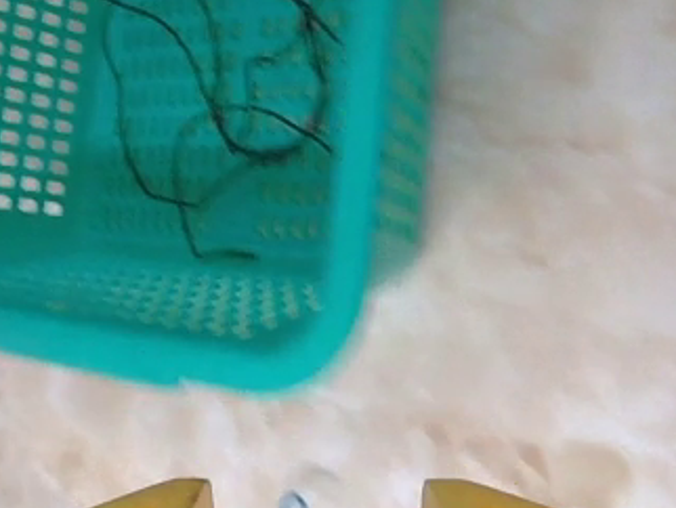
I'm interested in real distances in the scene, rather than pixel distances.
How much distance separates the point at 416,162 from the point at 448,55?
0.050 meters

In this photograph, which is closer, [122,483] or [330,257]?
[330,257]

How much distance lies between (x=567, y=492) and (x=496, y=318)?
65 mm

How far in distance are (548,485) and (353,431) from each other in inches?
3.16

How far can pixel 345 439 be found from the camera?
33.9 centimetres

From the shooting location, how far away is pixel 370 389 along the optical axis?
13.20 inches

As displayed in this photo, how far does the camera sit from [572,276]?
0.296 meters

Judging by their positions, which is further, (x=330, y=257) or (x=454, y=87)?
(x=454, y=87)

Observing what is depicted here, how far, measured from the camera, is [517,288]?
1.004 feet

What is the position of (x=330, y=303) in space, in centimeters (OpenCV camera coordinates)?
(-0.2, 1.3, 22.4)

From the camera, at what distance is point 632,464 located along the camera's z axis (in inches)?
11.08

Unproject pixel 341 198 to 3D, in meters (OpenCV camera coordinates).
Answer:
(0.001, -0.015, 0.225)

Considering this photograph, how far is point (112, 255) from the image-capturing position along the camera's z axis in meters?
0.409

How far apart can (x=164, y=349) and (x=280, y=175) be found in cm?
12.8

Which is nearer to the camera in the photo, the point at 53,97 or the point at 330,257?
the point at 330,257

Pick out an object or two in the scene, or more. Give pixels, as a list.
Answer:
- loose black cable (229, 85)

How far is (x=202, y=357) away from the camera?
0.804 feet

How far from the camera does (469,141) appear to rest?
32.0 centimetres
